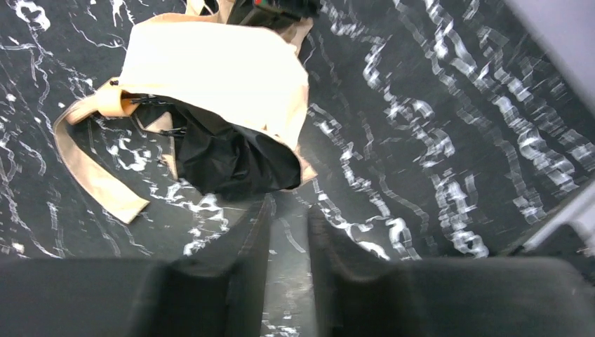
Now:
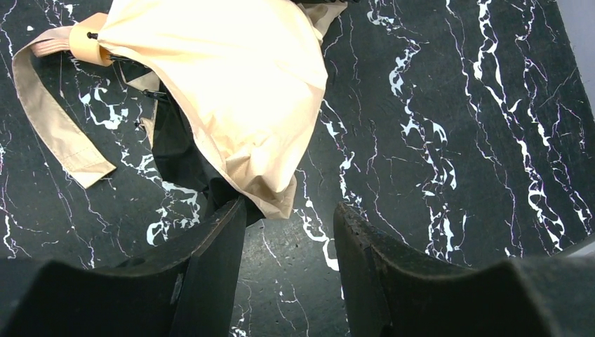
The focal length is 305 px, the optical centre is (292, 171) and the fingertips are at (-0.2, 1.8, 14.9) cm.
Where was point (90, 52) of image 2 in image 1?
[113, 105]
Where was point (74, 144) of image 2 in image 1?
[111, 189]
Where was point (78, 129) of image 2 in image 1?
[112, 176]
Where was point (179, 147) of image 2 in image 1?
[202, 146]
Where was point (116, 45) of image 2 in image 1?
[134, 86]
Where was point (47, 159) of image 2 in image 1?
[91, 207]
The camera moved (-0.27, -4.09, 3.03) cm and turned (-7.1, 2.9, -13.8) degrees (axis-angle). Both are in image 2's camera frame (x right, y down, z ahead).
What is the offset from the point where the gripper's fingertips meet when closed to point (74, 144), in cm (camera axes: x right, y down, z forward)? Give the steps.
In image 1: (111, 189)
Lens distortion: small
Corrected for the turn = (111, 189) rotated by (7.1, -2.9, 13.8) degrees = (93, 104)
Parallax in y = 104 − 144 = -40 px
Pixels from centre = 104 − 171 = -67 px
Depth = (focal length × move down − pixels from centre × move ahead) / parallax = (305 × (-4.09) − (-67) × 3.03) / (-40) = (-1247.45 − (-203.01)) / (-40) = -1044.44 / (-40) = 26.1 cm
Right of the camera ≈ -18.9 cm
Down from the camera ≈ -2.3 cm
Offset = (right, down, depth) − fingertips = (-18.9, -2.3, 26.1) − (-0.2, 1.8, 14.9) = (-18.7, -4.1, 11.2) cm
Between the fingers? no
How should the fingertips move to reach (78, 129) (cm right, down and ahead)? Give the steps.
In image 1: (112, 176)
Lens distortion: small
Corrected for the turn = (112, 176) rotated by (7.1, -2.9, 13.8) degrees = (97, 91)
Parallax in y = 91 − 129 = -38 px
Pixels from centre = 91 − 171 = -80 px
Depth = (focal length × move down − pixels from centre × move ahead) / parallax = (305 × (-4.09) − (-80) × 3.03) / (-38) = (-1247.45 − (-242.4)) / (-38) = -1005.05 / (-38) = 26.4 cm
Right of the camera ≈ -18.9 cm
Down from the camera ≈ -3.7 cm
Offset = (right, down, depth) − fingertips = (-18.9, -3.7, 26.4) − (-0.2, 1.8, 14.9) = (-18.7, -5.5, 11.5) cm
Between the fingers? no
